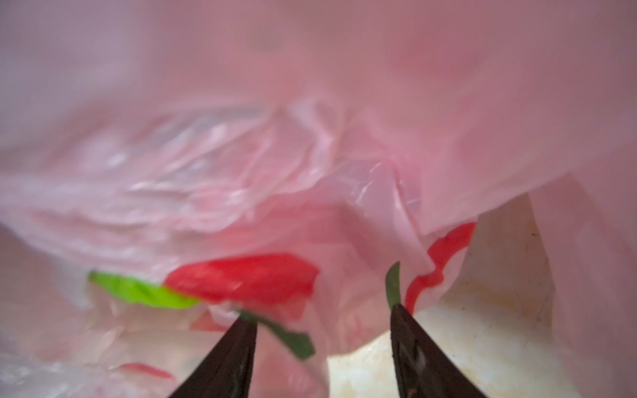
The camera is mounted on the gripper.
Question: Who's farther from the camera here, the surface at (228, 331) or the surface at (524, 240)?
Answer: The surface at (524, 240) is further.

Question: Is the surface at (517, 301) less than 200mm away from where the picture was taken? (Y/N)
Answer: Y

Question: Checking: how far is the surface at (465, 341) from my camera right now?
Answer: Its depth is about 141mm.

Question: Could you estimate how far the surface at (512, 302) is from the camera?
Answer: 139mm from the camera.

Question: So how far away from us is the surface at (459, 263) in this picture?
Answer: 141mm or so.

